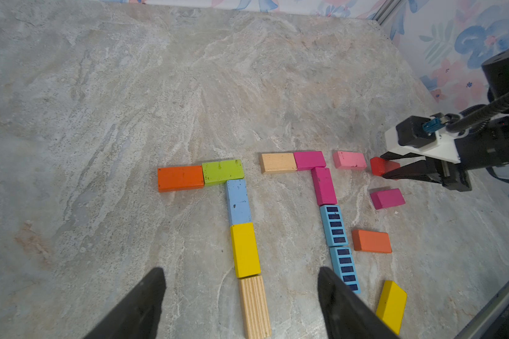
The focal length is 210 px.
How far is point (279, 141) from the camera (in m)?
0.377
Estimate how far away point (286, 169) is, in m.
0.339
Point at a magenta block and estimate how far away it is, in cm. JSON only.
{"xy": [321, 173], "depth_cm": 35.5}
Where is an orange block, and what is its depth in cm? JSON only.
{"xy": [182, 178], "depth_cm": 28.7}
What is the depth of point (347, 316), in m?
0.069
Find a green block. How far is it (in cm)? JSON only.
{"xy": [220, 171], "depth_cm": 30.6}
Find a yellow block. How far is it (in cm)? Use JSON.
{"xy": [393, 298], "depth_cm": 30.1}
